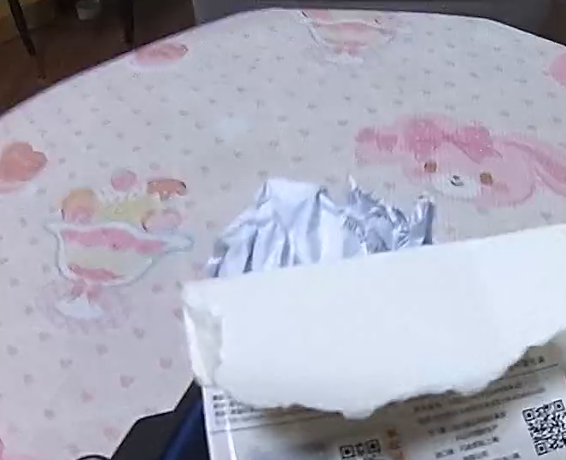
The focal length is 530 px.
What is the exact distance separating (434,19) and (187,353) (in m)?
0.20

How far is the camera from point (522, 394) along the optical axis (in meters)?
0.09

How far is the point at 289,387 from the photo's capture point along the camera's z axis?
72 millimetres

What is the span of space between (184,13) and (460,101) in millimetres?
1335

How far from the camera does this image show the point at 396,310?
7.9 centimetres

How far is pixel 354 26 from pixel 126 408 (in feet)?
0.65

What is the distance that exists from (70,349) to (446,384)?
0.386ft

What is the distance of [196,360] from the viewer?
77 millimetres

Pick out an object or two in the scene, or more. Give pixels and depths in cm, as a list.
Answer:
- crumpled silver foil wrapper (318,230): 12.1 cm
- torn cardboard box (411,457): 8.7 cm

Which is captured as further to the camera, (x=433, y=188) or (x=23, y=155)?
(x=23, y=155)

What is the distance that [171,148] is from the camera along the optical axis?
197 millimetres

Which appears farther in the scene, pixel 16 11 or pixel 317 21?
pixel 16 11

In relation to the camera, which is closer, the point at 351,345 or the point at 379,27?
the point at 351,345

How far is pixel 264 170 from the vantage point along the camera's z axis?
0.602 ft

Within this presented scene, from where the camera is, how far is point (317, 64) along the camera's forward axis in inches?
8.78

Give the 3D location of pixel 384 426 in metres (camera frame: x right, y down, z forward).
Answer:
(0.017, 0.036, 0.090)

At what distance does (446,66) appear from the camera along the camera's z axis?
21.5 cm

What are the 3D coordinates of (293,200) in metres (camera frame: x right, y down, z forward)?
(0.002, -0.007, 0.127)
